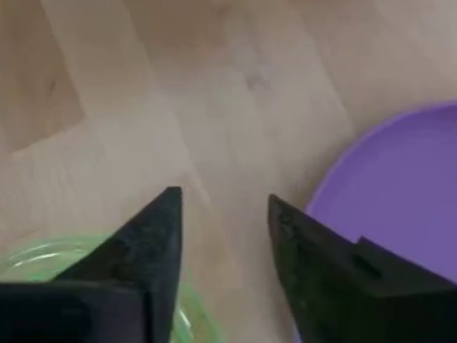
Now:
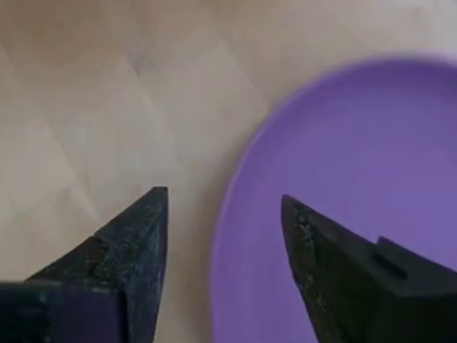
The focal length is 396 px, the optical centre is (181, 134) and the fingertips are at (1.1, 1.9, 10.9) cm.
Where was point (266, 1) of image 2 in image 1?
[367, 38]
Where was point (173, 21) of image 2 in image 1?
[283, 49]
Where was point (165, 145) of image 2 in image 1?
[266, 148]
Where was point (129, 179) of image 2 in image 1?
[234, 170]
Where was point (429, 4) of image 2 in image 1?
out of view
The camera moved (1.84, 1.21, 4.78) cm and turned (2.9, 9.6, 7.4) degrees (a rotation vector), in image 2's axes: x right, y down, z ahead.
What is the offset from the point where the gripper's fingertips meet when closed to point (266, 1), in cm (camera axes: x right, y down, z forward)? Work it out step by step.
Match in image 1: (367, 38)
Lens distortion: small
Corrected for the turn = (367, 38) rotated by (-2.9, -9.6, -7.4) degrees = (278, 46)
Parallax in y = 46 − 1 = 45 px
Pixels from centre = 46 − 134 = -88 px
Depth = (focal length × move down − pixels from centre × move ahead) / parallax = (396 × 1.21 − (-88) × 4.78) / 45 = (479.16 − (-420.64)) / 45 = 899.8 / 45 = 20.0 cm
Right of the camera = (x − centre x) × depth / focal length = (266 − 181) × 20.0 / 396 = 4.3 cm
Down from the camera = (y − centre y) × depth / focal length = (1 − 134) × 20.0 / 396 = -6.7 cm
From the fingertips = (right, down, depth) − fingertips = (4.3, -6.7, 20.0) − (1.1, 1.9, 10.9) = (3.2, -8.6, 9.1) cm
Is that point where the fingertips would close? no
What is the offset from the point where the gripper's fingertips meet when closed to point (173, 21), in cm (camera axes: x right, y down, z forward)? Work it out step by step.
Match in image 1: (283, 49)
Lens distortion: small
Corrected for the turn = (283, 49) rotated by (-2.9, -9.6, -7.4) degrees = (204, 64)
Parallax in y = 64 − 21 = 43 px
Pixels from centre = 64 − 134 = -70 px
Depth = (focal length × move down − pixels from centre × move ahead) / parallax = (396 × 1.21 − (-70) × 4.78) / 43 = (479.16 − (-334.6)) / 43 = 813.76 / 43 = 18.9 cm
Right of the camera = (x − centre x) × depth / focal length = (173 − 181) × 18.9 / 396 = -0.4 cm
Down from the camera = (y − centre y) × depth / focal length = (21 − 134) × 18.9 / 396 = -5.4 cm
From the fingertips = (right, down, depth) − fingertips = (-0.4, -5.4, 18.9) − (1.1, 1.9, 10.9) = (-1.5, -7.3, 8.0) cm
Is that point where the fingertips would close? no
